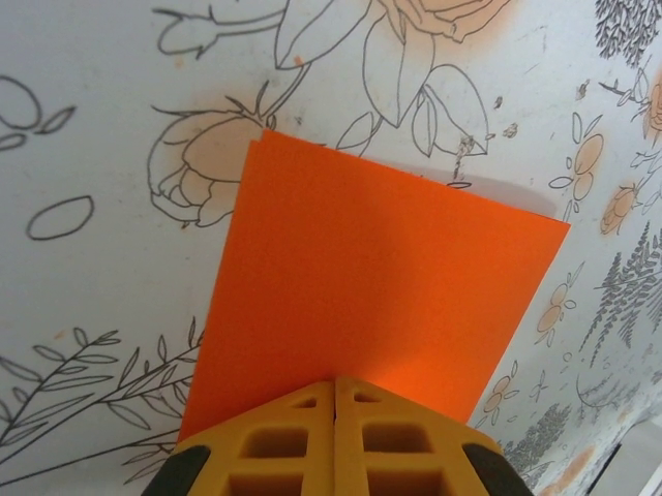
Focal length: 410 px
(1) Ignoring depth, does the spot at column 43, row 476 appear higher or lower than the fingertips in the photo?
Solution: lower
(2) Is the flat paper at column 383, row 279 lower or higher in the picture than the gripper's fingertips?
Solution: higher
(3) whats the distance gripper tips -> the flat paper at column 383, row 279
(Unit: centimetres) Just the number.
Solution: 3.1
